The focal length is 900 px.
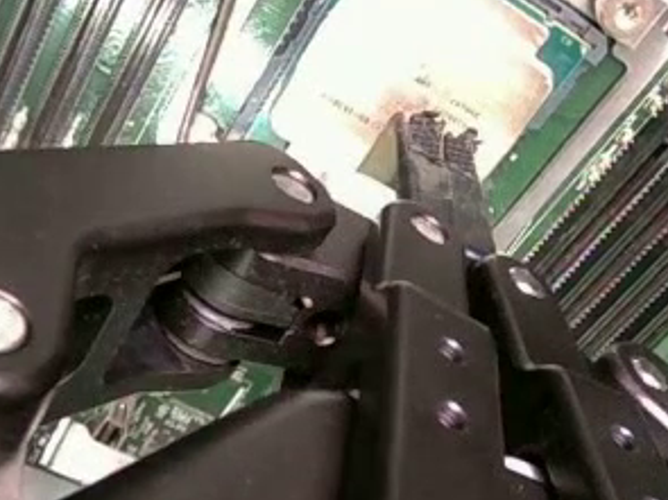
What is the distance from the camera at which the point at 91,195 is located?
9.4cm

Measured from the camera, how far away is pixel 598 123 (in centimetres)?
17.5

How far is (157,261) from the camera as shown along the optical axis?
10.0 centimetres

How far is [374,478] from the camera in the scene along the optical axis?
0.075 m

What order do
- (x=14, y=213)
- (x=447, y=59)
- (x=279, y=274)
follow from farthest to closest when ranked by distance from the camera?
(x=447, y=59) → (x=279, y=274) → (x=14, y=213)

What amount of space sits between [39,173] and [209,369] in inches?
1.31

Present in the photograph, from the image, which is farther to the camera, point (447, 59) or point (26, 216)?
point (447, 59)

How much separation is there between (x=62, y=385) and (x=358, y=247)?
0.048m

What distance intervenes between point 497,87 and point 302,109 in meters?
0.036

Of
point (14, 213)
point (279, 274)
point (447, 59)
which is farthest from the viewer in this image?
point (447, 59)

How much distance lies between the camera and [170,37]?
17.0 centimetres

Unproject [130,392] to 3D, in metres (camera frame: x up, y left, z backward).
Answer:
(-0.017, 0.024, -0.108)

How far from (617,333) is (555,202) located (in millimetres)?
38

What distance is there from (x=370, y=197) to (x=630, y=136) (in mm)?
59

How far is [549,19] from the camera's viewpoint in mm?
162

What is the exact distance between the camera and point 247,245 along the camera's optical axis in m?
0.110

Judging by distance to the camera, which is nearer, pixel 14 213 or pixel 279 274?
pixel 14 213

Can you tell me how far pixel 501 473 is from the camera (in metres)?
0.083

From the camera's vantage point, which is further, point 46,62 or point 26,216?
point 46,62

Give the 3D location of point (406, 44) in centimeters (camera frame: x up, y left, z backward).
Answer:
(3.7, -1.3, -16.2)

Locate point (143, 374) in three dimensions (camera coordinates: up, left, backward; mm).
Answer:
(-15, 23, -107)

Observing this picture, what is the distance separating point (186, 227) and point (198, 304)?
0.64 inches

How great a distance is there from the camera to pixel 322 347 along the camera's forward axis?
0.400 ft
